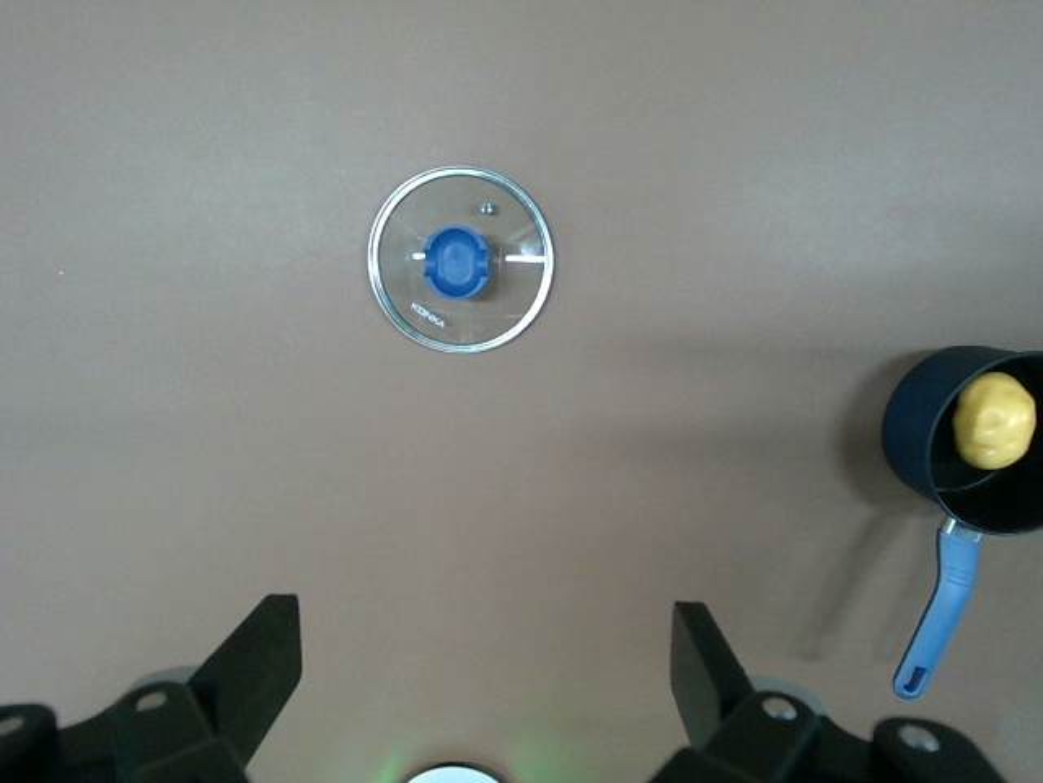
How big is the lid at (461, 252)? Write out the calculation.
Physical span ~ 17.0 cm
Opposite edges: (461, 167), (461, 351)
Span in the image = 351 - 167 = 184 px
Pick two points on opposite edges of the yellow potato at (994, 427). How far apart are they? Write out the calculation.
Physical span ~ 9.0 cm
Opposite edges: (994, 372), (994, 468)
Span in the image = 468 - 372 = 96 px
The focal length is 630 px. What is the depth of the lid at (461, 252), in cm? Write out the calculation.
Depth = focal length * physical span / span in the image = 630 * 17.0 / 184 = 58.2 cm
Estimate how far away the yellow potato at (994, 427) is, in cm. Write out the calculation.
Depth = focal length * physical span / span in the image = 630 * 9.0 / 96 = 59.1 cm
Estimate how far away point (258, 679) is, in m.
0.127
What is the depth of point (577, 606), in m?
0.675
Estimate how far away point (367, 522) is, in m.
0.651
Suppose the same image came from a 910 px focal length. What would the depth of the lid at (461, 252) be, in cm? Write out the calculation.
Depth = focal length * physical span / span in the image = 910 * 17.0 / 184 = 84.1 cm
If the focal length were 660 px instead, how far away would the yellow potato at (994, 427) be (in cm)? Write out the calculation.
Depth = focal length * physical span / span in the image = 660 * 9.0 / 96 = 61.9 cm
